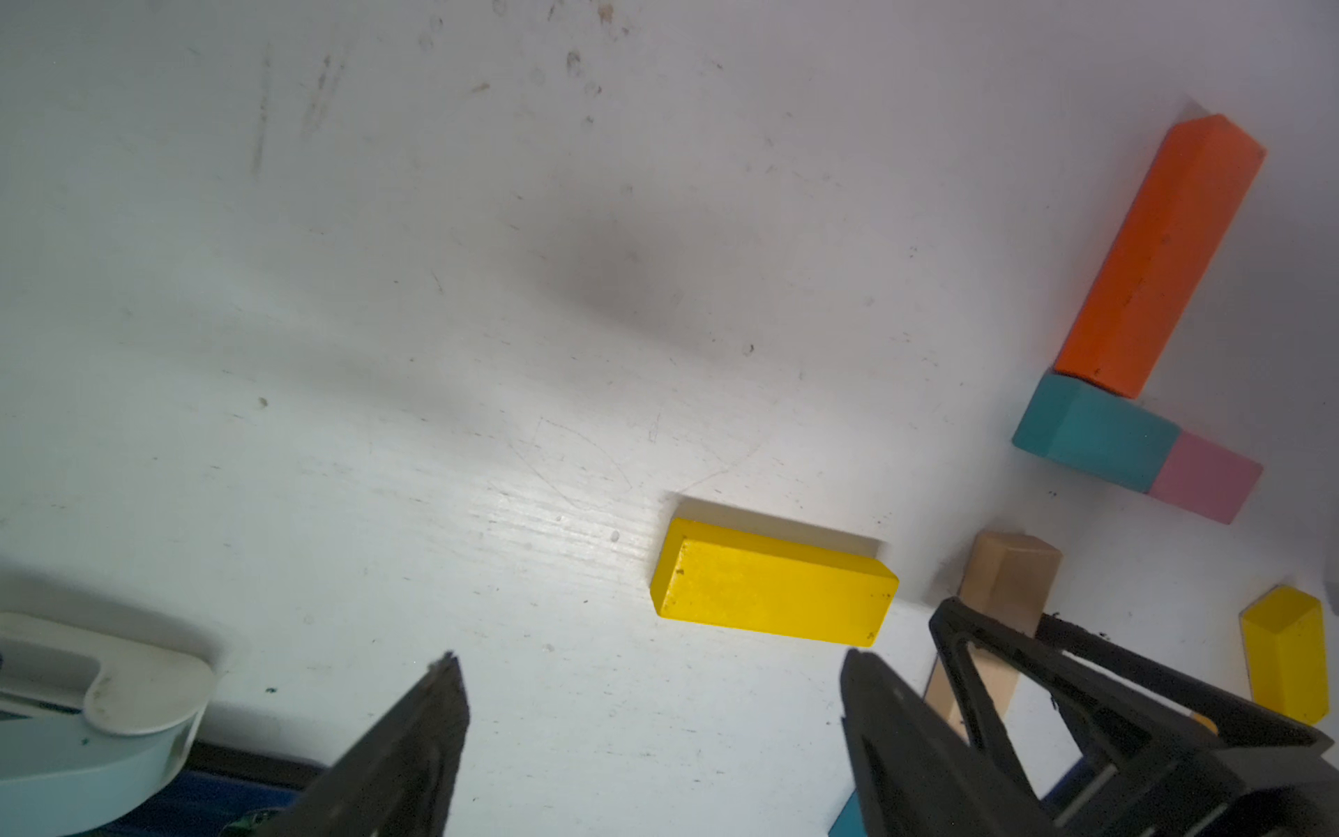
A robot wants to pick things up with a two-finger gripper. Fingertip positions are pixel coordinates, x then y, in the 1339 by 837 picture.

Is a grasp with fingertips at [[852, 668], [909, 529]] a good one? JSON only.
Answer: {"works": false, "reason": "off_balance"}

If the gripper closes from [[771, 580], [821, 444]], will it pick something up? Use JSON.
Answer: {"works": false, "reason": "finger_hits_object"}

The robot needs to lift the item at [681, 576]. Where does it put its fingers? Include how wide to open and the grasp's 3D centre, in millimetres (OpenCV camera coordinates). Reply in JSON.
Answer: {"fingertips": [[751, 643], [799, 515]], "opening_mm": 53, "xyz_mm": [42, 60, 180]}

